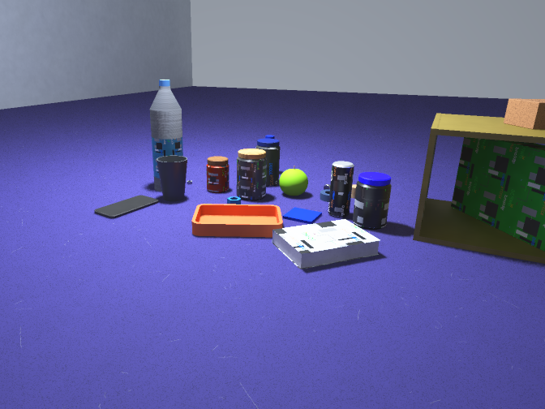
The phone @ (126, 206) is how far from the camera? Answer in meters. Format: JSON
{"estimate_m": 1.038}

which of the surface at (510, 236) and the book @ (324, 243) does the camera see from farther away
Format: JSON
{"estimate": "surface at (510, 236)"}

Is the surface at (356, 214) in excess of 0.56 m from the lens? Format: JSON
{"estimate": true}

